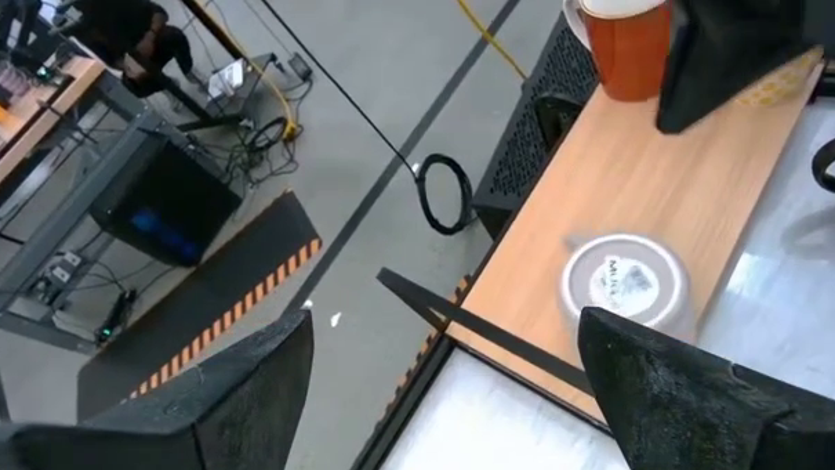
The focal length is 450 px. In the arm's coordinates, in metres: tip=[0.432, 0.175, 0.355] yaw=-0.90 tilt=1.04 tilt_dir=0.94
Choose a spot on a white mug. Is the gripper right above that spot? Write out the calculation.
White mug: pixel (624, 281)
Going straight down, the gripper lands: below the picture
Offset right in the picture ≈ 0.061 m
Offset up in the picture ≈ 0.122 m
Picture right, in the arm's axes = (cos(yaw), sin(yaw)) = (cos(-0.90), sin(-0.90)) = (0.622, -0.783)
Picture up, in the arm's axes = (-sin(yaw), cos(yaw)) = (0.783, 0.622)
Move = offset right * picture right + offset up * picture up = 0.061 * (0.622, -0.783) + 0.122 * (0.783, 0.622) = (0.133, 0.028) m
Goal = tip + move = (0.432, 0.175) + (0.133, 0.028) = (0.565, 0.203) m
Length of the move = sqrt(0.133^2 + 0.028^2) = 0.136 m
Lined up (within 0.02 m)? 0.136 >= 0.02, so no
